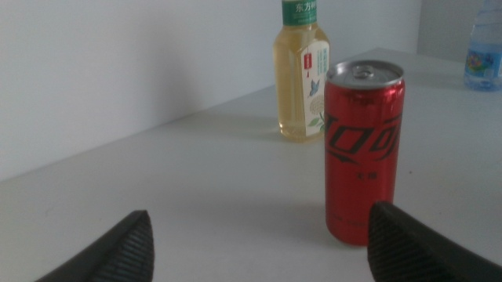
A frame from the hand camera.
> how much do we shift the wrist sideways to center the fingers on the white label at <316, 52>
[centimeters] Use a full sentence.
The arm's lateral step to align the jaws with the white label at <316, 52> is 7.6 centimeters to the right.
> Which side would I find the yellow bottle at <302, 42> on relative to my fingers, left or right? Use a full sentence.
Relative to my fingers, the yellow bottle at <302, 42> is on my right.
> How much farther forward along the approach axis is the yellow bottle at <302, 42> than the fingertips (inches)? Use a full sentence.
The axial distance from the jaws to the yellow bottle at <302, 42> is 13.3 inches.
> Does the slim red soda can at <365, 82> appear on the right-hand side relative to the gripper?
yes
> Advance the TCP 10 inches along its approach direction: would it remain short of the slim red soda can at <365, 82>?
no
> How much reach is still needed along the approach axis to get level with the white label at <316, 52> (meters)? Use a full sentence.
Depth-wise, along the approach, the white label at <316, 52> lies in front of the fingers by 0.342 meters.
